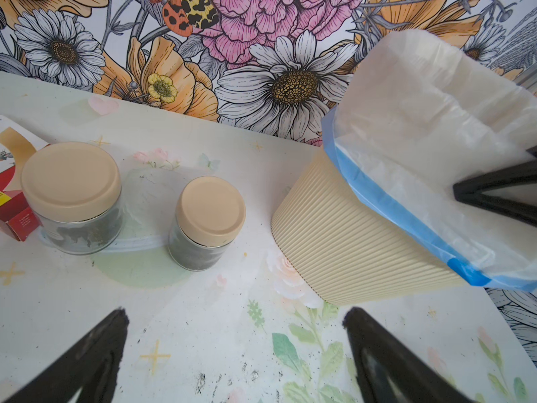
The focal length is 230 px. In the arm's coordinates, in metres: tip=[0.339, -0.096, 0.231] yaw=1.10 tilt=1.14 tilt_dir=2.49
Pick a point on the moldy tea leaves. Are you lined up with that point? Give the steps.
Moldy tea leaves: at (81, 237)
Where the gripper would land if it went straight down: (171, 355)
Offset right in the picture ≈ -0.120 m
Offset up in the picture ≈ 0.097 m
Picture right, in the arm's axes = (cos(yaw), sin(yaw)) = (cos(1.10), sin(1.10)) = (0.454, 0.891)
Picture up, in the arm's axes = (-sin(yaw), cos(yaw)) = (-0.891, 0.454)
Move = offset right × picture right + offset up × picture up = -0.120 × (0.454, 0.891) + 0.097 × (-0.891, 0.454) = (-0.141, -0.063) m
Goal = tip + move = (0.339, -0.096) + (-0.141, -0.063) = (0.198, -0.159) m
Length of the move = √((-0.141)² + (-0.063)²) = 0.154 m
Lined up (within 0.02 m)? 0.154 ≥ 0.02, so no
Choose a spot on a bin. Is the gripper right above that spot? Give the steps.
Bin: at (343, 237)
Where the gripper would land if it went straight down: (171, 355)
Offset right in the picture ≈ 0.177 m
Offset up in the picture ≈ 0.115 m
Picture right, in the arm's axes = (cos(yaw), sin(yaw)) = (cos(1.10), sin(1.10)) = (0.454, 0.891)
Picture up, in the arm's axes = (-sin(yaw), cos(yaw)) = (-0.891, 0.454)
Move = offset right × picture right + offset up × picture up = 0.177 × (0.454, 0.891) + 0.115 × (-0.891, 0.454) = (-0.022, 0.210) m
Goal = tip + move = (0.339, -0.096) + (-0.022, 0.210) = (0.317, 0.114) m
Length of the move = √((-0.022)² + 0.210²) = 0.211 m
Lined up (within 0.02 m)? 0.211 ≥ 0.02, so no
